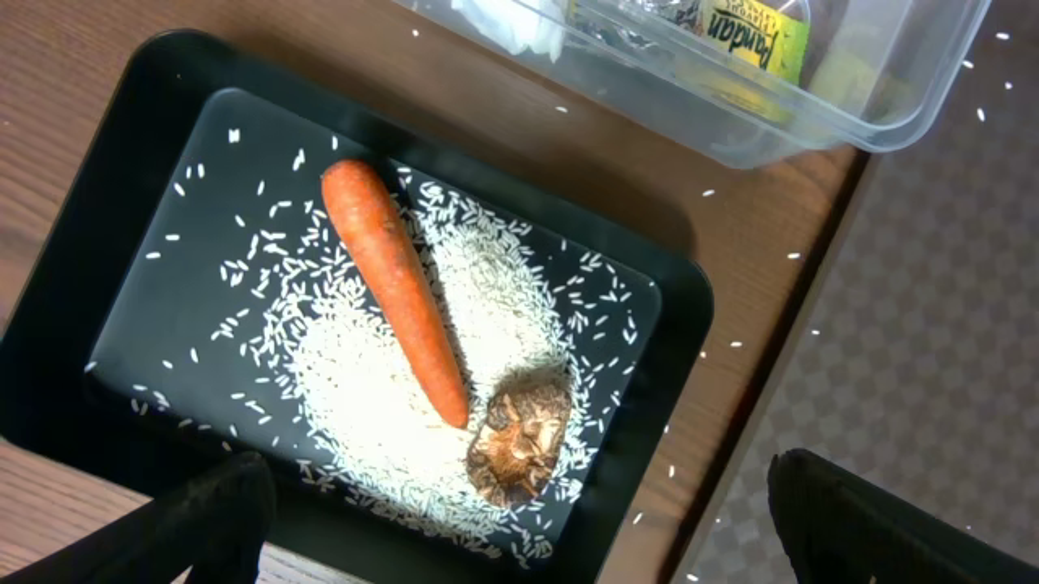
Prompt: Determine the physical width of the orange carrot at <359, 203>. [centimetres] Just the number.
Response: 2.4

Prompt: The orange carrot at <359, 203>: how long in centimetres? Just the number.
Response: 13.4

